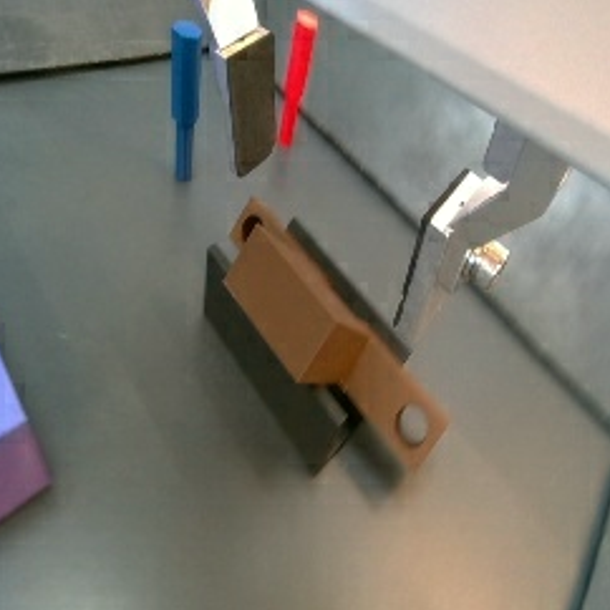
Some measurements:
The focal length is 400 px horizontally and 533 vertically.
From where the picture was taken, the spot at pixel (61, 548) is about one hundred ninety millimetres away.
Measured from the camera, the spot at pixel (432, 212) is one hundred nine millimetres away.
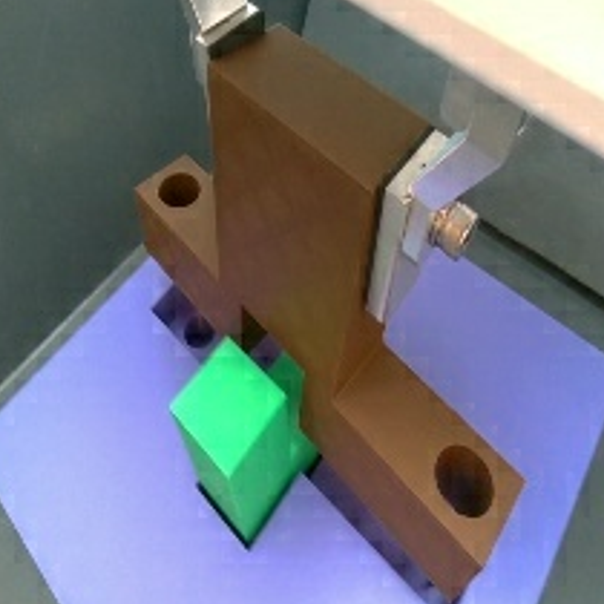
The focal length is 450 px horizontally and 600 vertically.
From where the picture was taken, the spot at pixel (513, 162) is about three hundred twenty-three millimetres away.
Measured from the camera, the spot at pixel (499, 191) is three hundred twenty-nine millimetres away.
